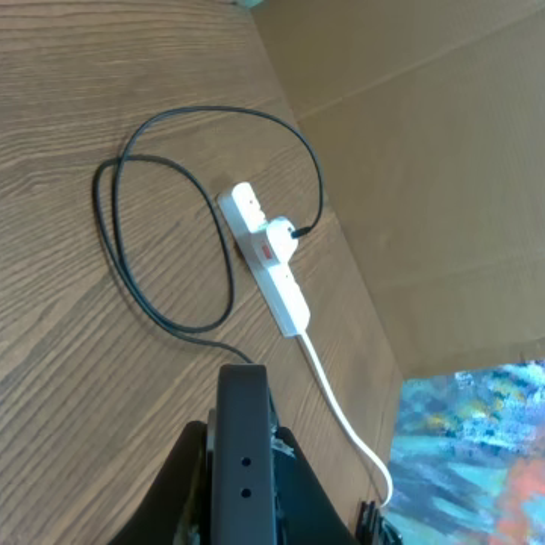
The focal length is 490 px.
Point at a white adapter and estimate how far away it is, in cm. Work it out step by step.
Pixel: (264, 236)
Opposite edges: (239, 183), (308, 321)
Span in pixels = √((308 - 239)² + (321 - 183)²) = 154 px
Real span ≈ 20.3 cm
Depth = focal length · real span / span in pixels = 490 · 20.3 / 154 = 64.6 cm
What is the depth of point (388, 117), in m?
0.866
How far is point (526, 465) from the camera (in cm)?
107.3
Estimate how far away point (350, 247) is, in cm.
98.8
